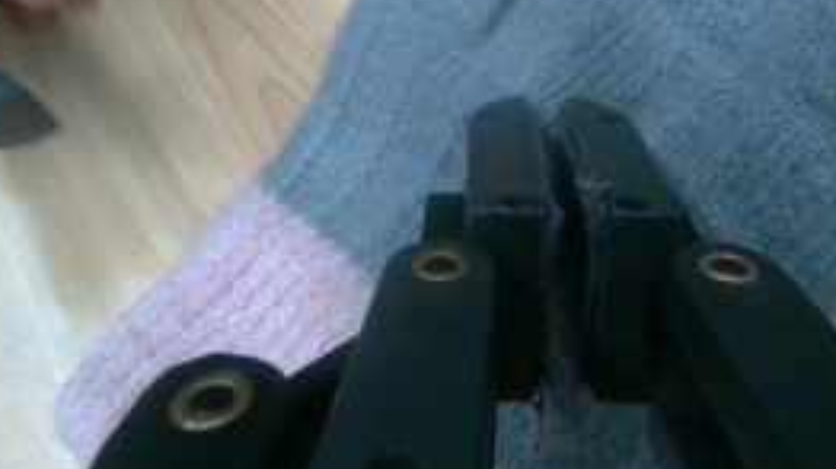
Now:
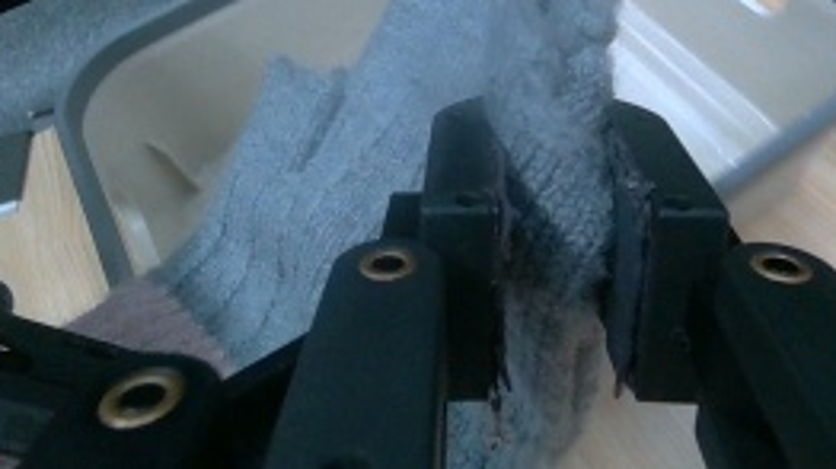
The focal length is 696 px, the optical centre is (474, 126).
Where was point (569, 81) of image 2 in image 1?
moved
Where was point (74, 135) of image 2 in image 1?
out of view
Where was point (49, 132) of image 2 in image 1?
out of view
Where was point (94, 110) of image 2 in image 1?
out of view
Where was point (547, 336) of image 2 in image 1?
moved
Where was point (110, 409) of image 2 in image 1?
on the gripper
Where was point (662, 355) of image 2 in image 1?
on the gripper
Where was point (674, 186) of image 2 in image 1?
on the gripper
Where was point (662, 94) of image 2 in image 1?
out of view
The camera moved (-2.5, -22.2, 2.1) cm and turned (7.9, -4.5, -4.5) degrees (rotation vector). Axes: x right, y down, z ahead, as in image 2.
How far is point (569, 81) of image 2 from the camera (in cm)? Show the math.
Same point in image 1: it moved, so can't triangulate
Depth ≈ 9.9 cm
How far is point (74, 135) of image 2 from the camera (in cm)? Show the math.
Same point in image 1: out of view, so can't triangulate
Depth ≈ 25.2 cm
